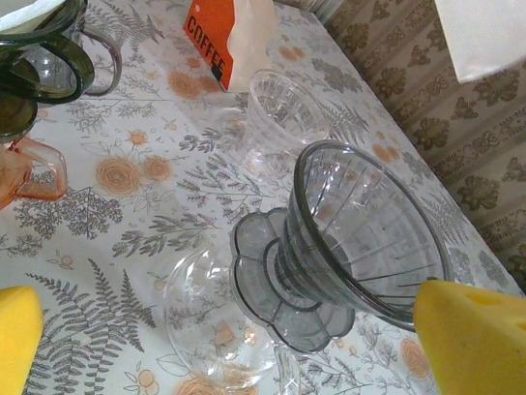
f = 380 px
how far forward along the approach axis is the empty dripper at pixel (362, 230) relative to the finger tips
12.6 centimeters

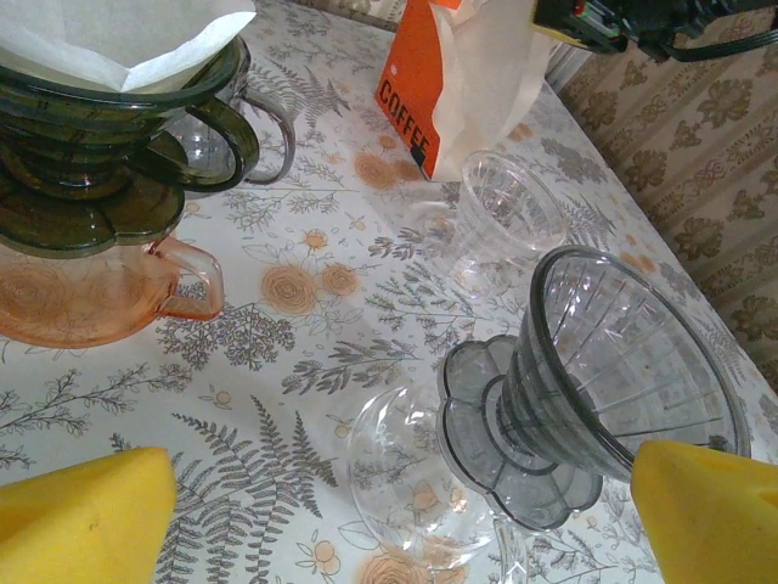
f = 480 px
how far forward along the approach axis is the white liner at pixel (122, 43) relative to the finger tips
13.0 centimeters

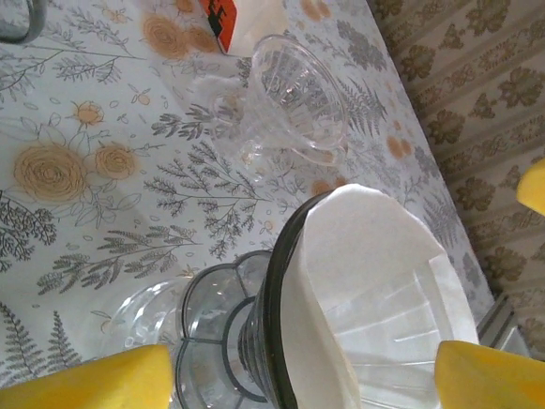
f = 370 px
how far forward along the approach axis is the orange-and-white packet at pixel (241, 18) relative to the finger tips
32.3 centimeters

